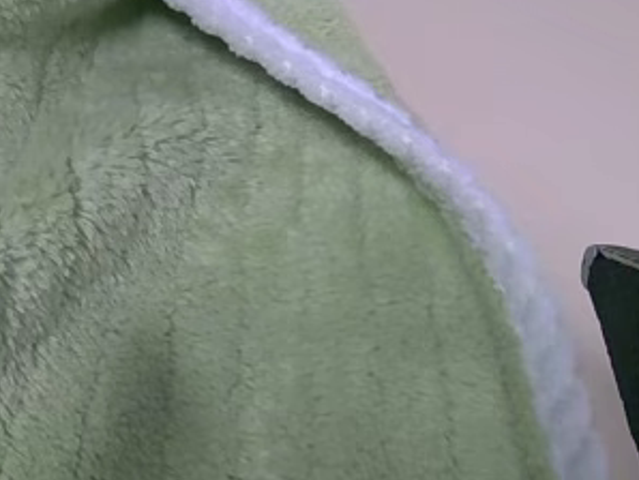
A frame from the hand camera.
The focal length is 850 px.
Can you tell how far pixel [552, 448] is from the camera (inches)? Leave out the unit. 5.5
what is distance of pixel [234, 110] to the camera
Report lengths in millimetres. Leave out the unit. 170
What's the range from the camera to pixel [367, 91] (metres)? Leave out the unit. 0.179
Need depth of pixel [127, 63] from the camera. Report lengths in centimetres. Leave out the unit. 17.1
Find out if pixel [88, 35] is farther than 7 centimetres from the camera yes
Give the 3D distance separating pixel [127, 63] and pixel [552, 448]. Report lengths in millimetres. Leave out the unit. 108
